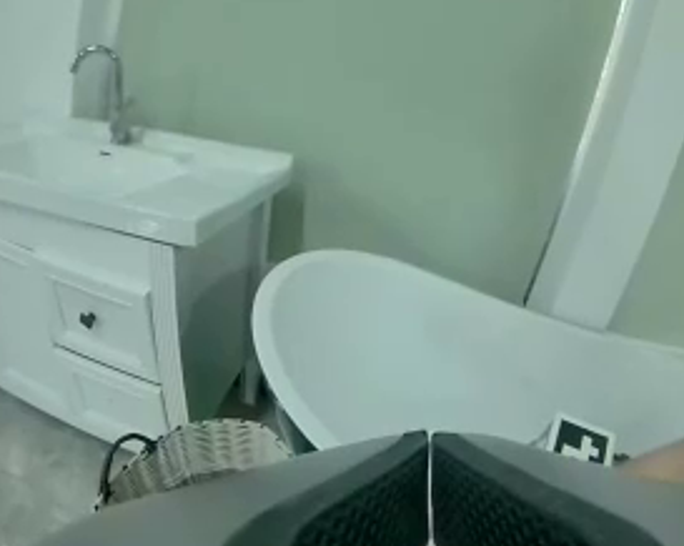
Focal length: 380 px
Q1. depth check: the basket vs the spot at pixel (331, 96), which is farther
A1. The spot at pixel (331, 96), by depth.

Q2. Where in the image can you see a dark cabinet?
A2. This photo doesn't show any dark cabinet.

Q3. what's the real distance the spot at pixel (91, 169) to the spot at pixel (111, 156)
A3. My estimate is 7.5 centimetres.

